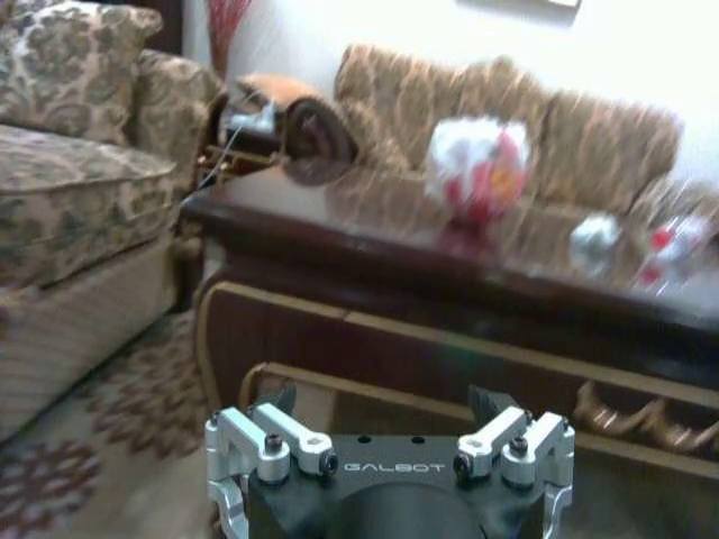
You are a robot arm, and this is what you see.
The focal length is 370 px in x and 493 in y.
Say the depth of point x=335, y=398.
Depth: 66 centimetres.

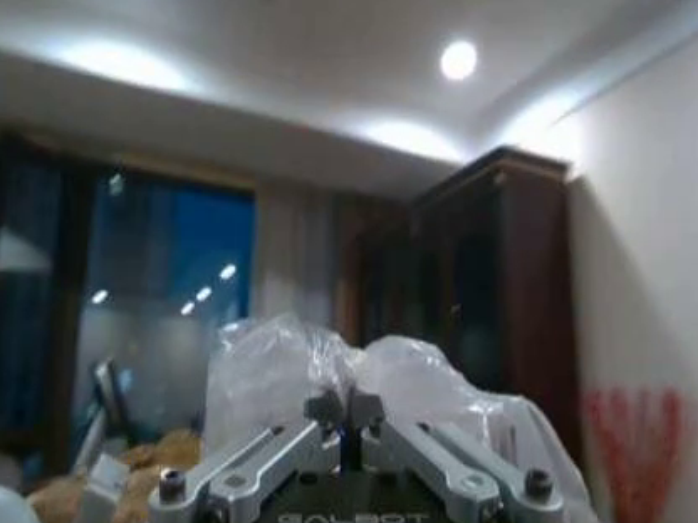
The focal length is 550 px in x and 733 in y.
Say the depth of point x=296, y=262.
Depth: 351 centimetres.

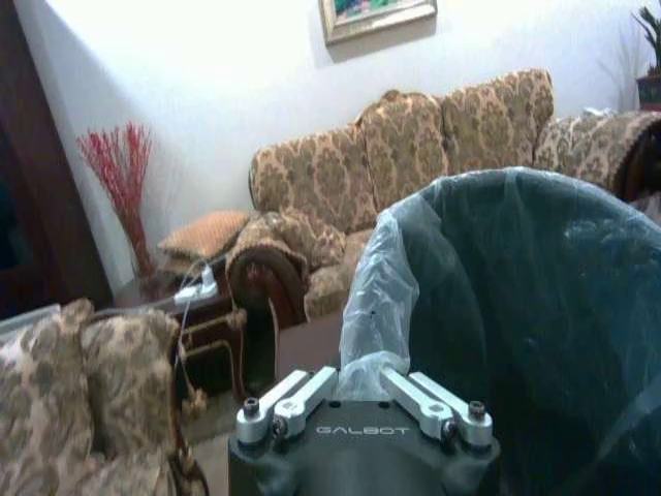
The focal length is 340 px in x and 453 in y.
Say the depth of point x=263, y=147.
Depth: 243 centimetres.

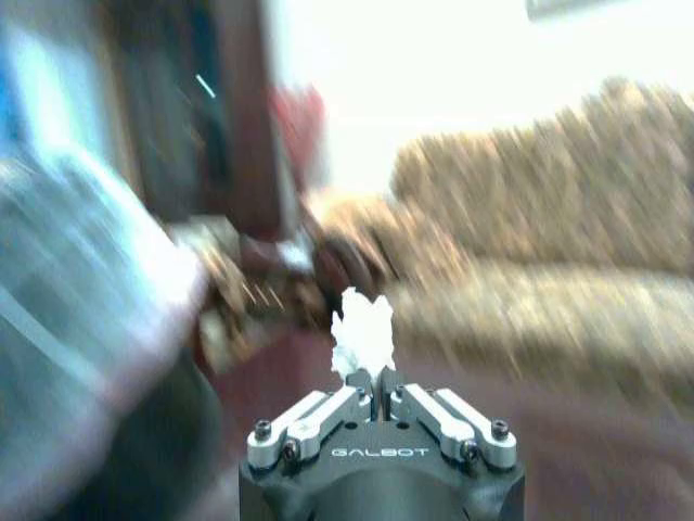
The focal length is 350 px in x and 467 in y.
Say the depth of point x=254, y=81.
Depth: 231 centimetres.

